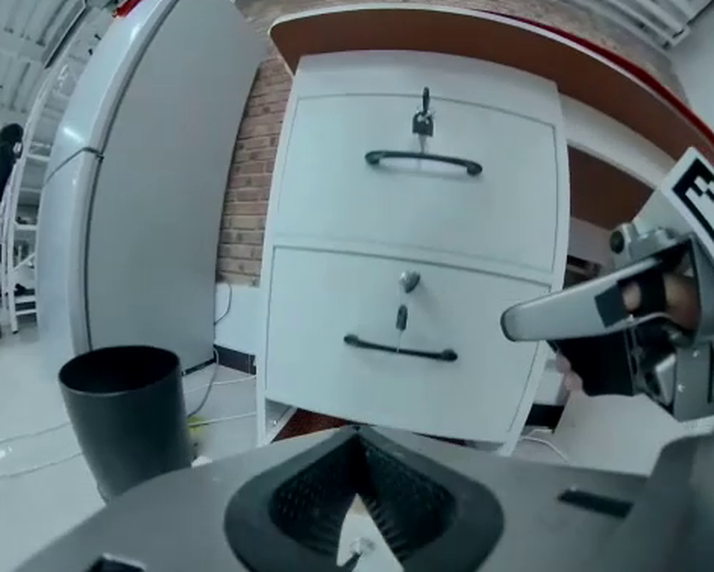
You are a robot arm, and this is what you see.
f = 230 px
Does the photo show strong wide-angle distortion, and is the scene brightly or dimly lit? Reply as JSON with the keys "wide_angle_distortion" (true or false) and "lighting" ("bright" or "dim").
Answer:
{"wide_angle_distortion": true, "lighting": "bright"}
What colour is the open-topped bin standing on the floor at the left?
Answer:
The bin is black.
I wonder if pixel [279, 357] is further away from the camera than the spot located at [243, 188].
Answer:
No
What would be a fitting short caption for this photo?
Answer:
Gripper facing a white two-drawer cabinet
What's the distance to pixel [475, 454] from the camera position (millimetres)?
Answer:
66
